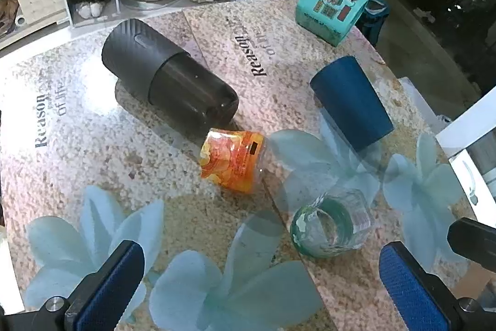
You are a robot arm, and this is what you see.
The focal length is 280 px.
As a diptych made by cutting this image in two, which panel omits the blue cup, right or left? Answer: left
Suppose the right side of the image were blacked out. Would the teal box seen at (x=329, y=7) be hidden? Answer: yes
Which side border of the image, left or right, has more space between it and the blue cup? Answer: left
